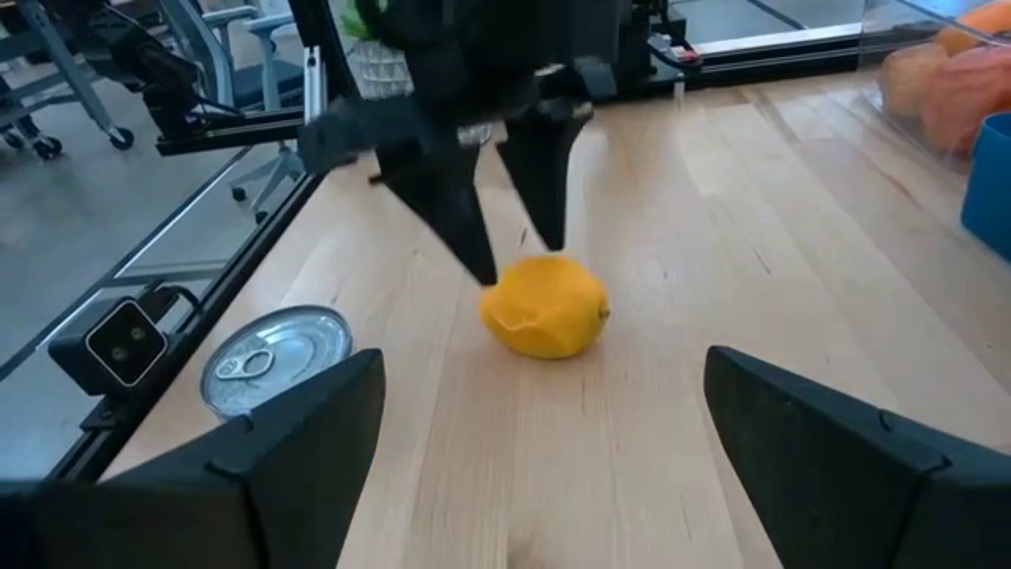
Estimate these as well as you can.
In the camera's image, would moving the can at (293,342) straight to the left head it toward the yellow fruit at (545,313)?
[A] no
[B] yes

A

Would a block dropped immediately to the image-left of the yellow fruit at (545,313) crowd the space between the yellow fruit at (545,313) and the can at (293,342)?
[A] no
[B] yes

B

